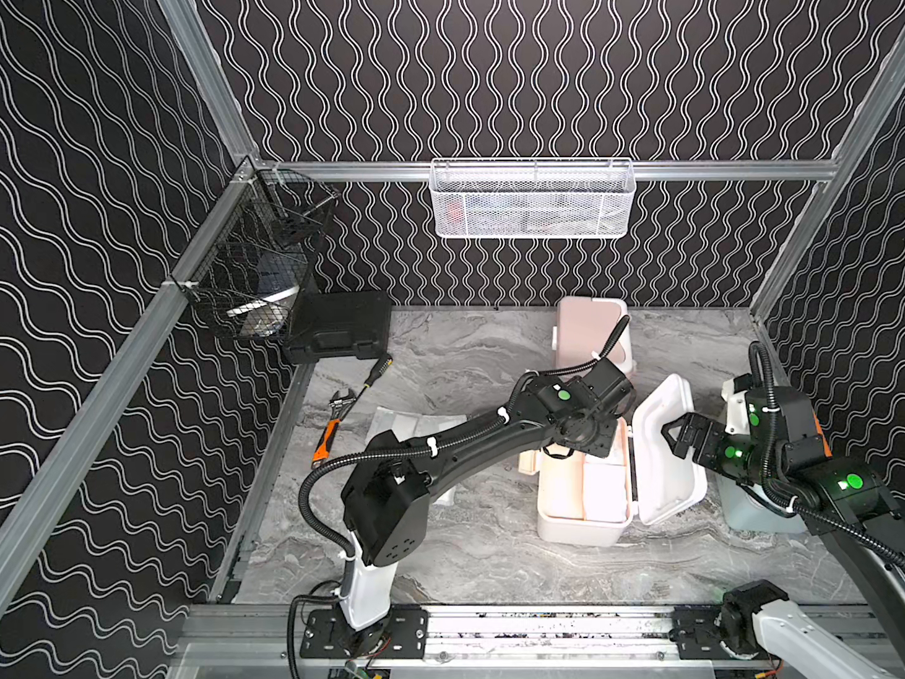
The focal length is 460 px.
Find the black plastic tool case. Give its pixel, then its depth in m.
(332, 327), 1.125 m
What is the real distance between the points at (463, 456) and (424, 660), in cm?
45.5
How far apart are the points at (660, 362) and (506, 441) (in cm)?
68.6
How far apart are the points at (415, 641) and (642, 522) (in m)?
0.415
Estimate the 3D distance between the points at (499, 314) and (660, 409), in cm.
54.0
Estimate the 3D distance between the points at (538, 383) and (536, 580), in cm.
42.0
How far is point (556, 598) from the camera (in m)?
0.799
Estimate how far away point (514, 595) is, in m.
0.802
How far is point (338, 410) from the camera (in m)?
1.026
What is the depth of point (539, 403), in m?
0.578
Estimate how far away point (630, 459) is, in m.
0.822
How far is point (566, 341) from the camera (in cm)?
97.8
